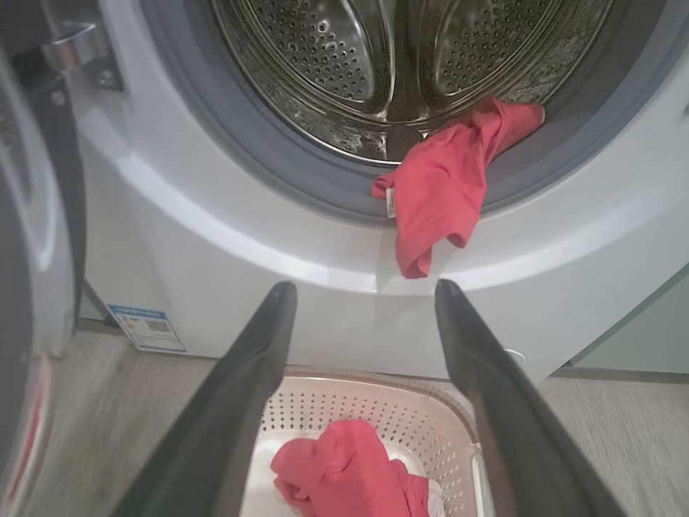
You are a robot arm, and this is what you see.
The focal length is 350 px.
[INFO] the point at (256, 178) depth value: 318 millimetres
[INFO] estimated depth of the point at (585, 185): 287 millimetres
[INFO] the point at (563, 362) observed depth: 484 millimetres
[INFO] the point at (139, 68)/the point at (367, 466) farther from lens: the point at (367, 466)
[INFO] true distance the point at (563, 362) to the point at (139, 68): 589 millimetres
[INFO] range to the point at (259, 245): 372 millimetres
